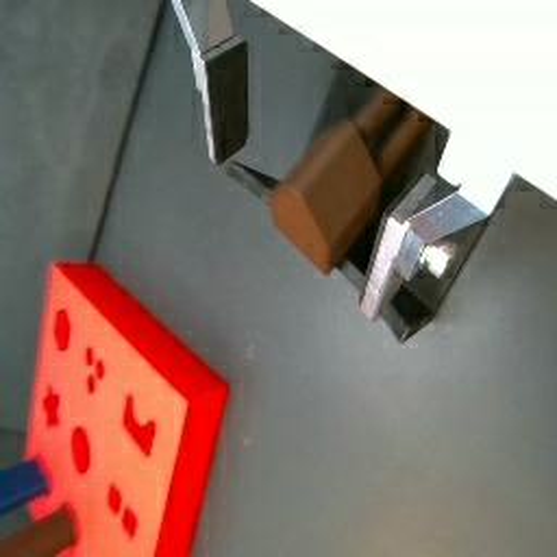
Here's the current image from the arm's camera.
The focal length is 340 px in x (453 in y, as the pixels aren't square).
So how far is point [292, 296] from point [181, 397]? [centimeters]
10.2 centimeters

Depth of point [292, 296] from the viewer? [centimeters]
26.2 centimeters

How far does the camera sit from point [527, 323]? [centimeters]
18.1 centimeters

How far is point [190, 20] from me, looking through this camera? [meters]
0.115 meters

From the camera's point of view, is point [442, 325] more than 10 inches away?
No

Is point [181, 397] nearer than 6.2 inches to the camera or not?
No

